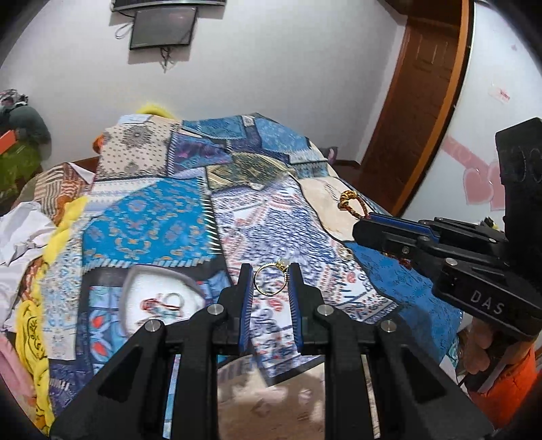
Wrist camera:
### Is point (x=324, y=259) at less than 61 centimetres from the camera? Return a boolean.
true

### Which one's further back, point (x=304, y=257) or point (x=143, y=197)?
point (x=143, y=197)

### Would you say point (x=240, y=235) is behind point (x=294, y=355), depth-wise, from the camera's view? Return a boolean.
true

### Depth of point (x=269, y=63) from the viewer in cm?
about 120.0 centimetres

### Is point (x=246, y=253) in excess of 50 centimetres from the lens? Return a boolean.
false

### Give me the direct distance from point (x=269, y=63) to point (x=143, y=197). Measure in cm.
about 140.3 centimetres

